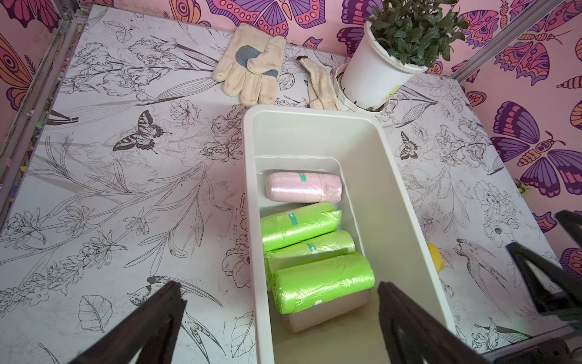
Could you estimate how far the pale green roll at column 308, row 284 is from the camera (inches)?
Looks like 10.0in.
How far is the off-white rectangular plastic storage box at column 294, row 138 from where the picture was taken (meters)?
About 0.310m from the camera.
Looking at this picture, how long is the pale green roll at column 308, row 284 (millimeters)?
Looks like 138mm.
